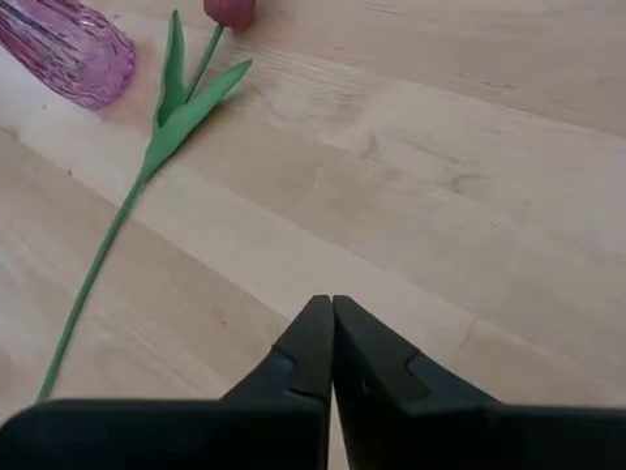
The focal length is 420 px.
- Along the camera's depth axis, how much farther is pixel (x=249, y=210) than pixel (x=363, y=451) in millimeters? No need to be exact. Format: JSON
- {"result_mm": 169}
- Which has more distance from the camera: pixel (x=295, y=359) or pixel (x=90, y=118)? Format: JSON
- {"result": "pixel (x=90, y=118)"}
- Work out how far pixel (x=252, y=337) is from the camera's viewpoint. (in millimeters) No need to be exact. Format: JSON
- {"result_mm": 226}
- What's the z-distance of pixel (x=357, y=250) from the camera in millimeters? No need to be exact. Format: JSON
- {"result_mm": 213}
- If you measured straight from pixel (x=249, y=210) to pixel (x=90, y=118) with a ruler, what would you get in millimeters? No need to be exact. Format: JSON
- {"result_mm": 181}
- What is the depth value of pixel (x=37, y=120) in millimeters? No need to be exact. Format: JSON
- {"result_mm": 356}
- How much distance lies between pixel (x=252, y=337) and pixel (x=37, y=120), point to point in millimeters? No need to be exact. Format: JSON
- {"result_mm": 293}
